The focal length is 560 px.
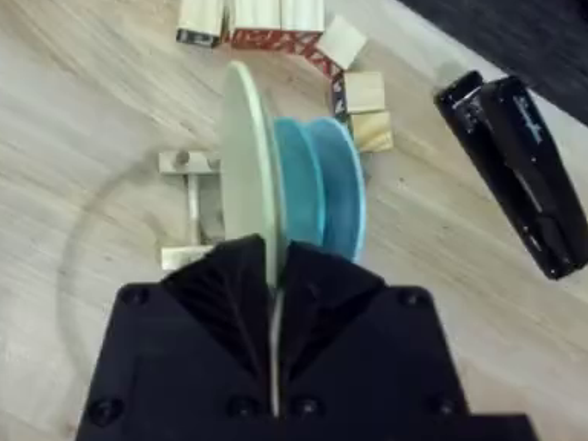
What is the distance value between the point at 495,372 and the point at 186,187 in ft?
0.963

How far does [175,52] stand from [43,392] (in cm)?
25.8

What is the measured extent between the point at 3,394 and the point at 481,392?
36.4 centimetres

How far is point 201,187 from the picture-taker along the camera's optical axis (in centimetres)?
40.4

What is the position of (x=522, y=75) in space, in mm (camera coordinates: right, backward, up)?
(589, -1468, 374)

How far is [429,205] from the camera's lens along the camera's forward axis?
454 mm

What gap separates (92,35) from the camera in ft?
1.271

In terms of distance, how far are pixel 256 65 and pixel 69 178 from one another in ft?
0.521

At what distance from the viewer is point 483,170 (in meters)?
0.457

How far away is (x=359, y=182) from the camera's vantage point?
1.044 feet

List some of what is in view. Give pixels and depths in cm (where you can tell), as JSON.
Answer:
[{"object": "turquoise plate", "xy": [322, 192], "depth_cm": 31.3}, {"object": "rack", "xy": [193, 210], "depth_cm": 39.8}, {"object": "cream-yellow plate", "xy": [244, 161]}]

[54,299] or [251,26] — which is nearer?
[251,26]

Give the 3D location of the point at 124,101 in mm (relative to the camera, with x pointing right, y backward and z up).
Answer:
(-121, -393, 85)

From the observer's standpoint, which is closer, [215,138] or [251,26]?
[251,26]

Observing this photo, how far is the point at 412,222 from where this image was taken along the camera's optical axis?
45.1 centimetres

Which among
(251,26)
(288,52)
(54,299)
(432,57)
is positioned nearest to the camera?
(251,26)

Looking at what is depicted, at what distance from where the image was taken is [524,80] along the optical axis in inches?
57.90

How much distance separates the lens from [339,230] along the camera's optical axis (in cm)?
33.3
